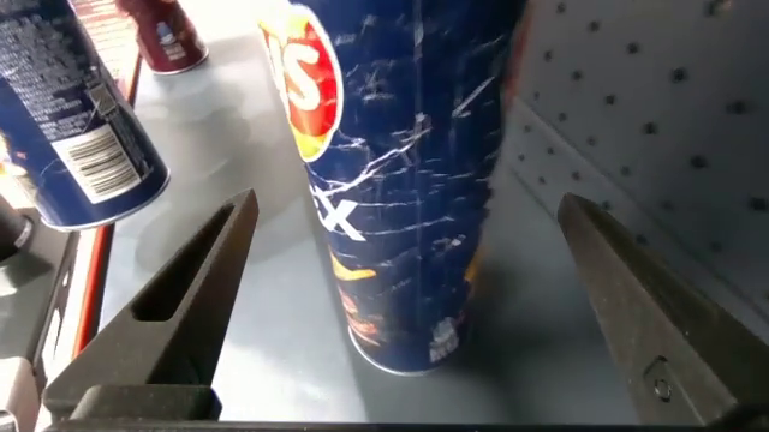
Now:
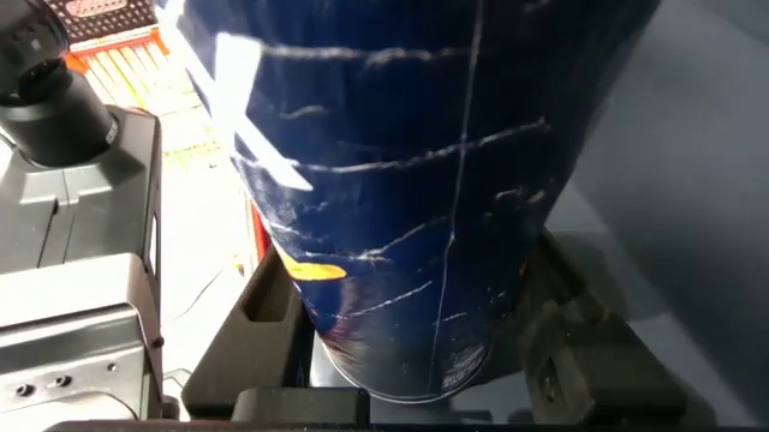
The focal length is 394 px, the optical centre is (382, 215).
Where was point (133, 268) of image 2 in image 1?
[17, 379]
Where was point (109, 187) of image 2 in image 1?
[14, 295]
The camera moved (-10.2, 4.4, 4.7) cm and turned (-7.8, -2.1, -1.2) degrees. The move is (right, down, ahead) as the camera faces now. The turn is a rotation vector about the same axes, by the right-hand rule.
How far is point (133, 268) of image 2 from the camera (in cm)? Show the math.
In image 1: (17, 379)
Lens distortion: small
With the camera's turn undone = (17, 379) rotated by (7.8, 2.1, 1.2) degrees = (55, 308)
Parallax in x = 55 − 133 = -78 px
Pixels from centre = 55 − 382 = -327 px
Depth = (focal length × move right − pixels from centre × move ahead) ÷ parallax = (394 × (-10.2) − (-327) × 4.7) ÷ (-78) = (-4018.8 − (-1536.9)) ÷ (-78) = -2481.9 ÷ (-78) = 31.8 cm
